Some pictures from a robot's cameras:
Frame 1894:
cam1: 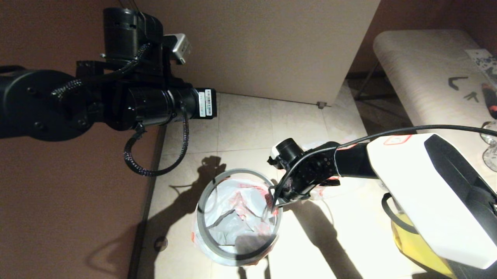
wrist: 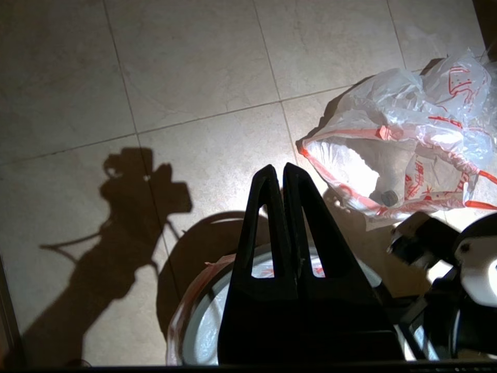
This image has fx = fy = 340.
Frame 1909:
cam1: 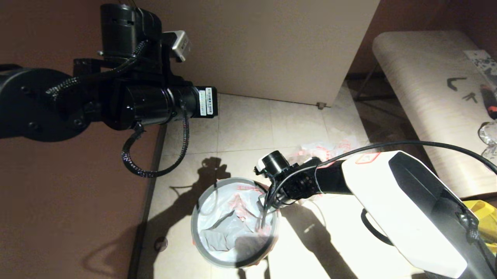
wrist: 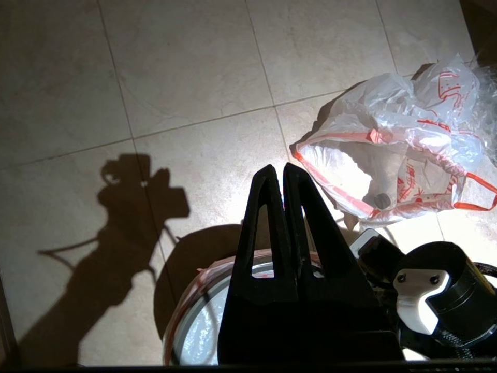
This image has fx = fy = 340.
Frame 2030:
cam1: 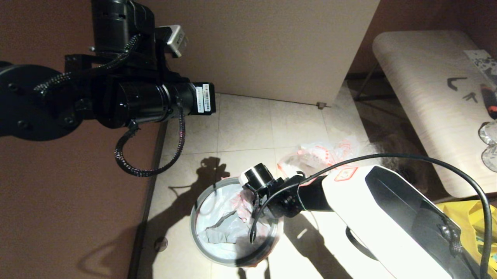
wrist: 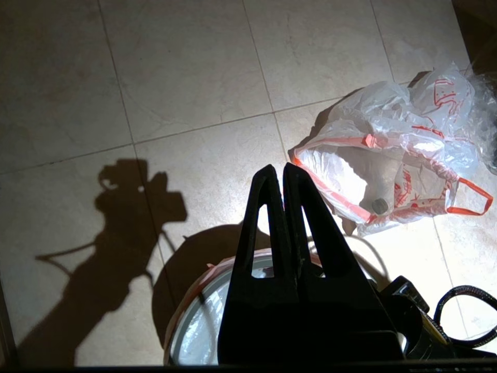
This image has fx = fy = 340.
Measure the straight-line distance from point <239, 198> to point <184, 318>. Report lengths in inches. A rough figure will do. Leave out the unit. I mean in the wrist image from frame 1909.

13

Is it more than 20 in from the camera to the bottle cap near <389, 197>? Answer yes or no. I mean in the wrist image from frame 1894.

Yes

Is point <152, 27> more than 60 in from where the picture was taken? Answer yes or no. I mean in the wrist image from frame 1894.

No

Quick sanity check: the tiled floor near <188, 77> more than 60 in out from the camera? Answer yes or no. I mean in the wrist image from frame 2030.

No

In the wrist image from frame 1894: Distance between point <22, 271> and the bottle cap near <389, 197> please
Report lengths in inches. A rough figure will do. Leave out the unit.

29

